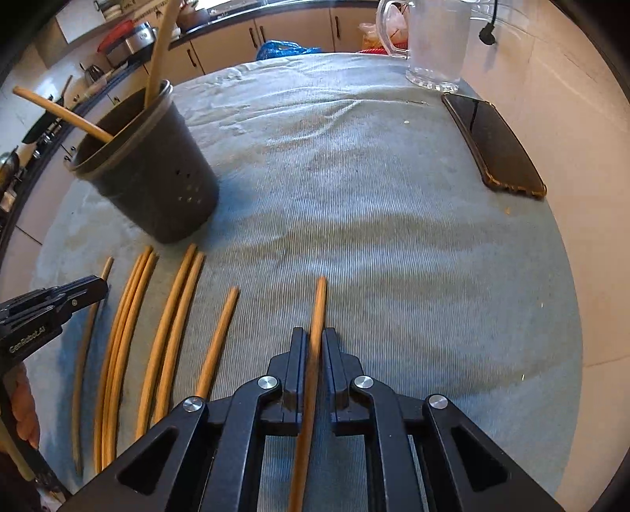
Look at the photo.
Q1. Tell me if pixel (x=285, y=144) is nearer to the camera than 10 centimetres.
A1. no

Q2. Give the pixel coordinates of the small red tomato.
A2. No small red tomato in view, so I can't say.

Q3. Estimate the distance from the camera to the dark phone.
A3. 16.4 centimetres.

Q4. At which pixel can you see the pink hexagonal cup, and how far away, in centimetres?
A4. This image doesn't seem to have a pink hexagonal cup in it.

